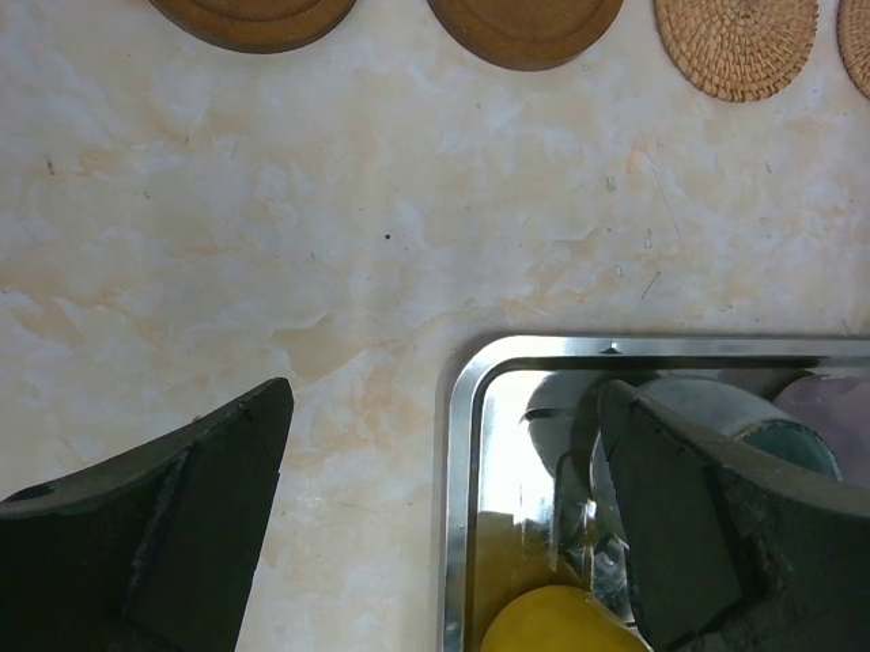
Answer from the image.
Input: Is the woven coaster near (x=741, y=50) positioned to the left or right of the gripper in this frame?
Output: right
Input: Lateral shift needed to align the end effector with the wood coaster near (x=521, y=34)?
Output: 0.04 meters right
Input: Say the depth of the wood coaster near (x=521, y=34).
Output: 0.26 meters
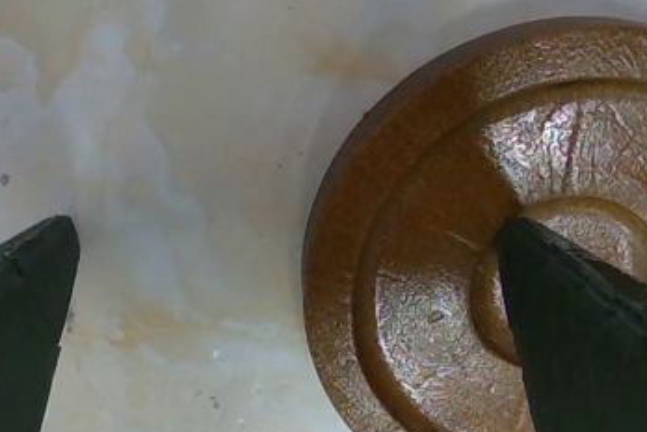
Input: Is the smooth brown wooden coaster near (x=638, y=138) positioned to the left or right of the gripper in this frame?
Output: right
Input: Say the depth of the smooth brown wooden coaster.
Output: 0.14 meters
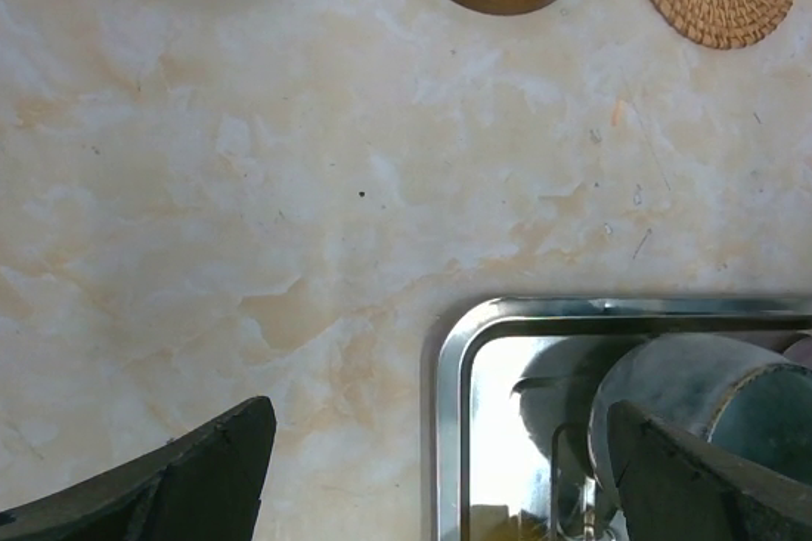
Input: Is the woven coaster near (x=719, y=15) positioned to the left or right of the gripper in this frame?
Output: right
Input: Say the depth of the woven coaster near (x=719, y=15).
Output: 0.30 meters
